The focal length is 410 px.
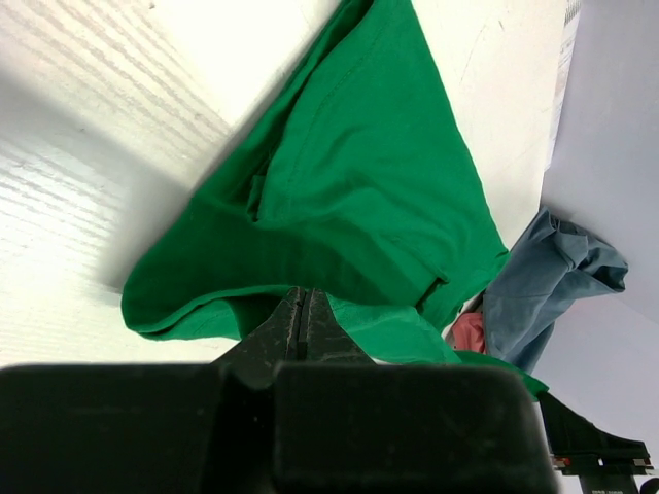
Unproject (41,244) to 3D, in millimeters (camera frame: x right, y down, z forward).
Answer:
(-103, -2, 148)

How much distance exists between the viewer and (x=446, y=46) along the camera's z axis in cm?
24.7

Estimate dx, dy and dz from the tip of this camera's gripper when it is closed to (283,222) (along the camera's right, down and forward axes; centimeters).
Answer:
(-1.5, -3.1, 6.3)

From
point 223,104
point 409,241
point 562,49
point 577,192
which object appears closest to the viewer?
point 223,104

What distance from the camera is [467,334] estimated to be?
0.744m

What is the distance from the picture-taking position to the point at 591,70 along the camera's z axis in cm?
43.3

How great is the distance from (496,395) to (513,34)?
0.339 m

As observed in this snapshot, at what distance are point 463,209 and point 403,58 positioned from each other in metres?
0.219

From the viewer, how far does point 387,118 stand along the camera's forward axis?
236 mm

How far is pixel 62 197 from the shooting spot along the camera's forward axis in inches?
5.63

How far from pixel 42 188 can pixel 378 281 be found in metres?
0.280

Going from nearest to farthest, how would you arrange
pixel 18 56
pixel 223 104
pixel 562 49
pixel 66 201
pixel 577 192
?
1. pixel 18 56
2. pixel 66 201
3. pixel 223 104
4. pixel 562 49
5. pixel 577 192

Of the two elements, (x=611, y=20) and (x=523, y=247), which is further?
(x=523, y=247)

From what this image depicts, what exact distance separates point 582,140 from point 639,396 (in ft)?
2.030

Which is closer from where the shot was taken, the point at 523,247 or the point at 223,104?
the point at 223,104

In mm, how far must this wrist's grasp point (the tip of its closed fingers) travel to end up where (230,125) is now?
82

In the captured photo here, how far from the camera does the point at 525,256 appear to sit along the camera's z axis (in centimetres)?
76.7

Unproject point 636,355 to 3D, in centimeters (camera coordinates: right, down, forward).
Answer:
(67.1, 22.3, 85.1)

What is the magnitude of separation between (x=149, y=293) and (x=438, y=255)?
12.65 inches

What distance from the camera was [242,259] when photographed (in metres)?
0.224

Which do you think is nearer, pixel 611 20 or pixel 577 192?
pixel 611 20

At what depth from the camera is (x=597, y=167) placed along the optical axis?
56.4cm

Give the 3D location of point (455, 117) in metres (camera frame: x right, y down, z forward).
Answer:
(0.102, -0.102, 0.307)

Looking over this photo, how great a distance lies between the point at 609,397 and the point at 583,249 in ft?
1.225

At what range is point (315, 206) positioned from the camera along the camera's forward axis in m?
0.220

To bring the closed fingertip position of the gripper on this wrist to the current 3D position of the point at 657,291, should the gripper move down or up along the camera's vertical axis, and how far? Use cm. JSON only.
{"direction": "down", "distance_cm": 5.9}

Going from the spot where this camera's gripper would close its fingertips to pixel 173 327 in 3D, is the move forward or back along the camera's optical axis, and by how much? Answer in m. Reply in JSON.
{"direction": "forward", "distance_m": 0.044}
